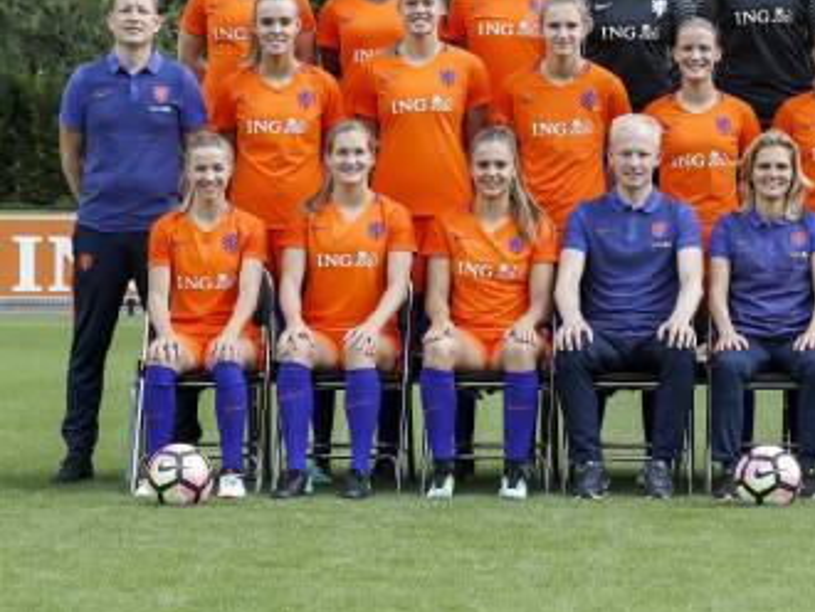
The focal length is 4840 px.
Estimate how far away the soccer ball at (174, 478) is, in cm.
1673.4
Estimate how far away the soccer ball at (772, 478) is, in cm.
1692.2
